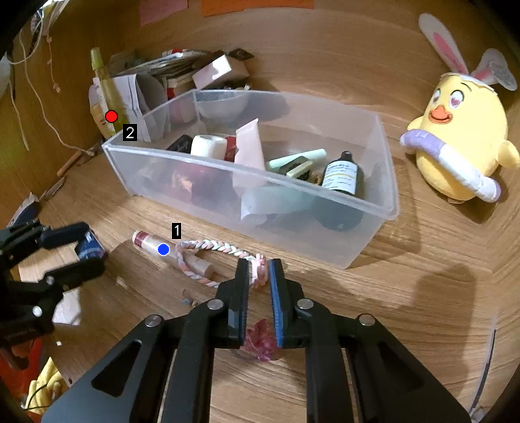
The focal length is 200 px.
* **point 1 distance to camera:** 0.15 m
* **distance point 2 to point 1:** 0.31 m
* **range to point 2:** 0.26 m
